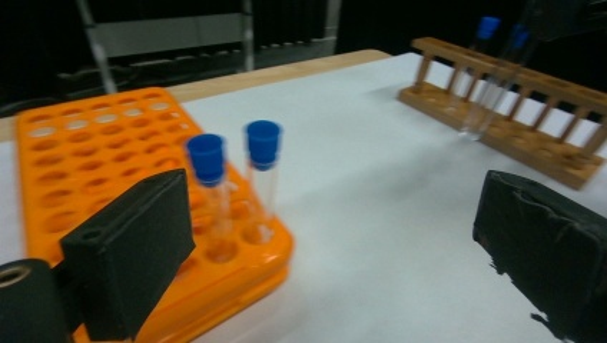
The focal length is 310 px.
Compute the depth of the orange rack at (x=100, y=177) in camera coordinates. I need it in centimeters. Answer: 20.8 centimeters
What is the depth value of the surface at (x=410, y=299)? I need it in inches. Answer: 8.3 inches
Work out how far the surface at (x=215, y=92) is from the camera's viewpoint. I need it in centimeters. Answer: 46.9 centimeters
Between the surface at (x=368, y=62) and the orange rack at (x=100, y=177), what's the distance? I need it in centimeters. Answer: 54.4 centimeters
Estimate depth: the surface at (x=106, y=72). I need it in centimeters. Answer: 144.0 centimeters
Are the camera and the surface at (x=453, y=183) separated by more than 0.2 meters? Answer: Yes
